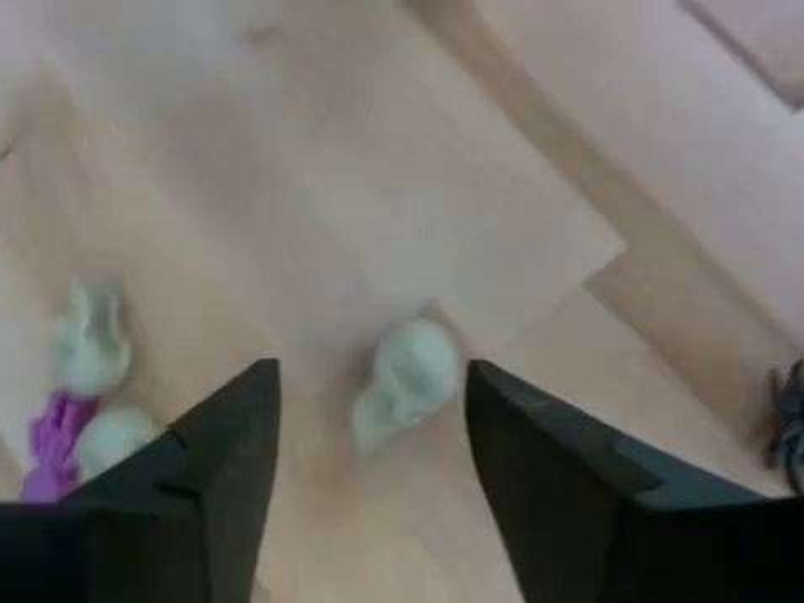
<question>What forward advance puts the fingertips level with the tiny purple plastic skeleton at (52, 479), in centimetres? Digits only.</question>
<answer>3.6</answer>
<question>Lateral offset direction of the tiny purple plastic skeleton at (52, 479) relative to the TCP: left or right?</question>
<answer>left</answer>
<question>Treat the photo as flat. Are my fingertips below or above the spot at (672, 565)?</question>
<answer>above</answer>
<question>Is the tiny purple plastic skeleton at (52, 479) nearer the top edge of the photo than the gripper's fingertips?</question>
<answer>no</answer>
